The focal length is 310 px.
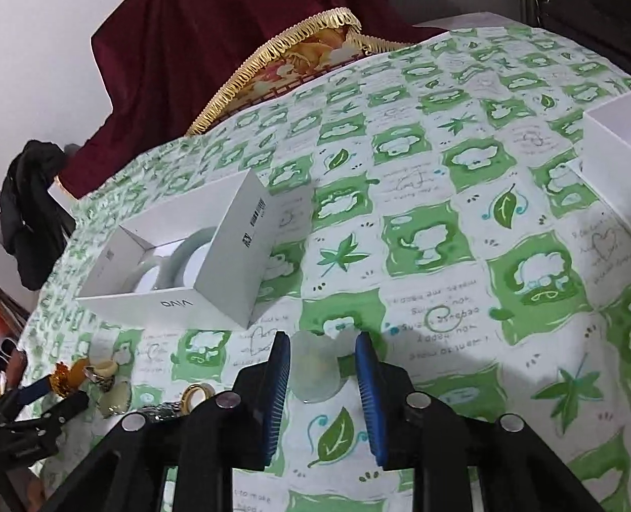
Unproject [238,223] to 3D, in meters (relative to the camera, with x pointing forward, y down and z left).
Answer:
(0.178, -0.019, 0.045)

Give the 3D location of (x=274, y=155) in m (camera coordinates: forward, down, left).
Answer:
(0.286, -0.097, 0.039)

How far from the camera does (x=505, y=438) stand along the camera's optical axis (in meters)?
0.052

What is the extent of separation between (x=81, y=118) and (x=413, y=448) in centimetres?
122.2

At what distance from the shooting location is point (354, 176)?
21.0 cm

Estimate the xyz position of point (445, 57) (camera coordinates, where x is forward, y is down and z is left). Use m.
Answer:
(0.288, -0.235, -0.150)

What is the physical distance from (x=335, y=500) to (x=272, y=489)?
2.9 centimetres

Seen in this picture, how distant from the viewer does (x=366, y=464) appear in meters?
0.099

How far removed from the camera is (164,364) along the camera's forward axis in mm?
181

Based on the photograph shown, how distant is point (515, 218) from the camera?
5.23 inches

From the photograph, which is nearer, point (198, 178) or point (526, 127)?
point (526, 127)

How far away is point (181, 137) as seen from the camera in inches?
18.89

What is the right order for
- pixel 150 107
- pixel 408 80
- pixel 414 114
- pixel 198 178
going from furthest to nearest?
pixel 150 107
pixel 198 178
pixel 408 80
pixel 414 114

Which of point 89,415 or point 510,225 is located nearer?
point 510,225

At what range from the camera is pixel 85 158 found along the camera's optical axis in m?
0.482

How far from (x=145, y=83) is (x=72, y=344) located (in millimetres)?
399

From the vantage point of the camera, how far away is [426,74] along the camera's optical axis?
10.95 inches

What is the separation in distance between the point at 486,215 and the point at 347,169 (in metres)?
0.109

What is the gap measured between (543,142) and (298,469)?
230 millimetres

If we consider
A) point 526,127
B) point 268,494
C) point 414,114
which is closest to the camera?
point 268,494

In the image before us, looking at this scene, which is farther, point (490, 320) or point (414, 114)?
point (414, 114)

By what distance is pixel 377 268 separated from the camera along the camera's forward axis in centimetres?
15.5

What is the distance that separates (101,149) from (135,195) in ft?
0.487
